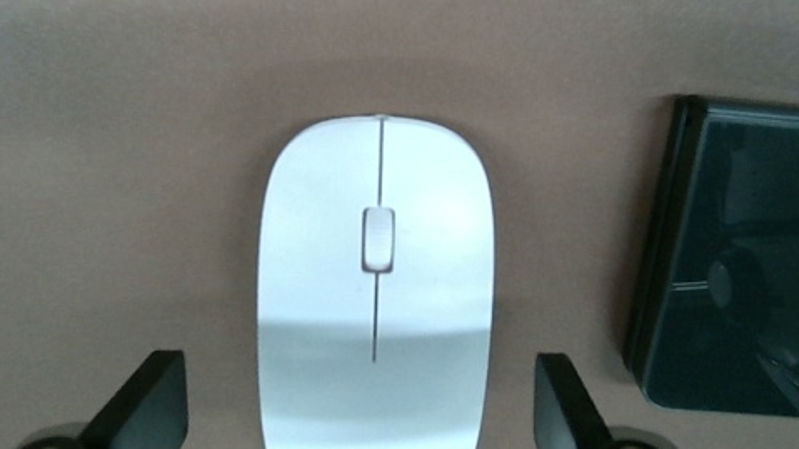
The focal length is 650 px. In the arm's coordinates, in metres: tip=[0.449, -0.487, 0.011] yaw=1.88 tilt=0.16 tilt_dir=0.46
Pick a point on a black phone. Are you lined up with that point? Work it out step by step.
Black phone: pixel (778, 262)
Where the gripper would land: (359, 395)
Error right in the image ≈ 0.106 m
Error up in the image ≈ 0.031 m
Image right, in the arm's axes = (cos(yaw), sin(yaw)) = (cos(1.88), sin(1.88)) = (-0.304, 0.953)
Image up, in the arm's axes = (-sin(yaw), cos(yaw)) = (-0.953, -0.304)
Move = error right · image right + error up · image up = 0.106 · (-0.304, 0.953) + 0.031 · (-0.953, -0.304) = (-0.062, 0.092) m
New position = tip + move = (0.449, -0.487) + (-0.062, 0.092) = (0.387, -0.395) m
Distance to move = √((-0.062)² + 0.092²) = 0.111 m
Lined up (within 0.02 m)? 0.111 ≥ 0.02, so no
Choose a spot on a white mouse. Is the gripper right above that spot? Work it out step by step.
White mouse: pixel (376, 302)
Where the gripper would land: (359, 395)
Error right in the image ≈ 0.005 m
Error up in the image ≈ 0.029 m
Image right, in the arm's axes = (cos(yaw), sin(yaw)) = (cos(1.88), sin(1.88)) = (-0.304, 0.953)
Image up, in the arm's axes = (-sin(yaw), cos(yaw)) = (-0.953, -0.304)
Move = error right · image right + error up · image up = 0.005 · (-0.304, 0.953) + 0.029 · (-0.953, -0.304) = (-0.029, -0.004) m
New position = tip + move = (0.449, -0.487) + (-0.029, -0.004) = (0.420, -0.491) m
Distance to move = √((-0.029)² + (-0.004)²) = 0.029 m
Lined up (within 0.02 m)? 0.029 ≥ 0.02, so no
